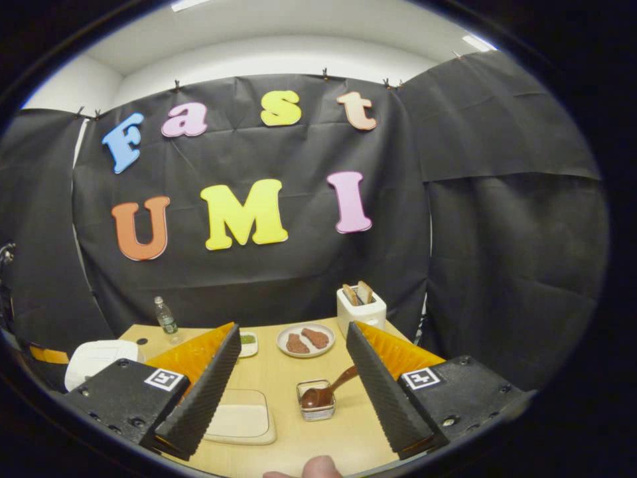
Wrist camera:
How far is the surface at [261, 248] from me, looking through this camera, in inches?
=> about 34.2 inches
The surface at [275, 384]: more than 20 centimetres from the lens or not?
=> yes
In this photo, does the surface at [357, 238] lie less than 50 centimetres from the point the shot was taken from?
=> no
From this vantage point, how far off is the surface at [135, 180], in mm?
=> about 681 millimetres
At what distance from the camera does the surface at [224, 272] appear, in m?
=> about 0.824 metres
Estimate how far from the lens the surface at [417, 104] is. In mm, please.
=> about 925 millimetres
